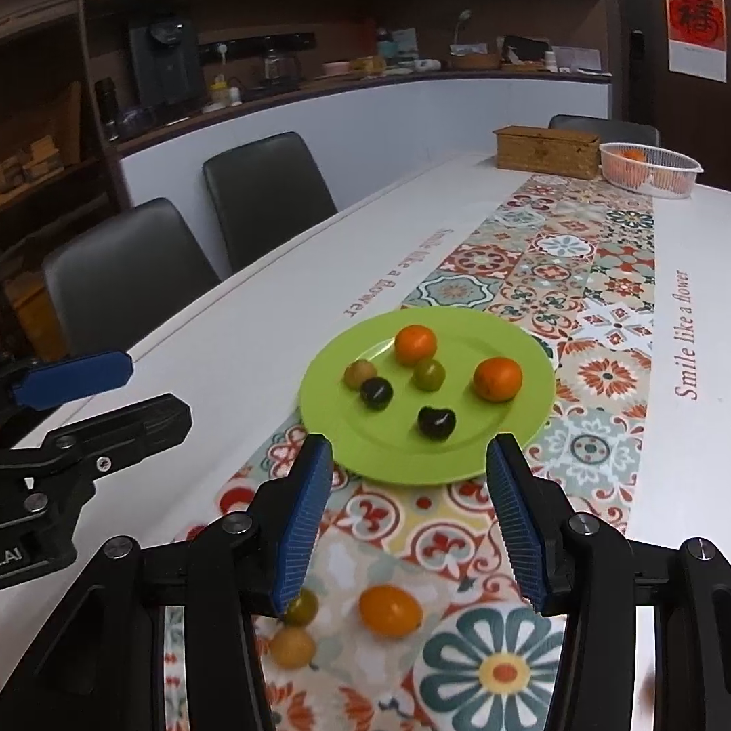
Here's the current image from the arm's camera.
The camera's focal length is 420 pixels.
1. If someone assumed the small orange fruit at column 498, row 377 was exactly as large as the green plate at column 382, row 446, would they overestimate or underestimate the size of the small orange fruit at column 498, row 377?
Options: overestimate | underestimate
overestimate
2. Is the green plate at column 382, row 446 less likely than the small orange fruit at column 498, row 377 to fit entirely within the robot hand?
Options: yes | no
yes
